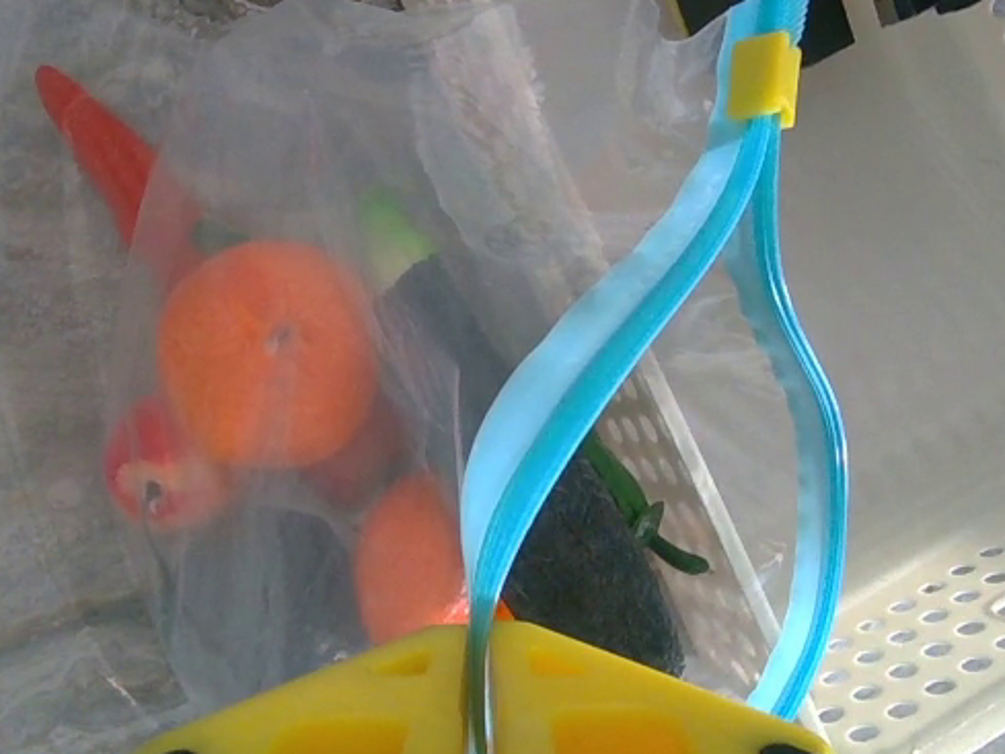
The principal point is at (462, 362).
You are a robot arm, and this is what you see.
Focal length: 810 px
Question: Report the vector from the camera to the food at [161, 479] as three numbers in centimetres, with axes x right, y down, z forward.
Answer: -9.3, 3.6, 25.0

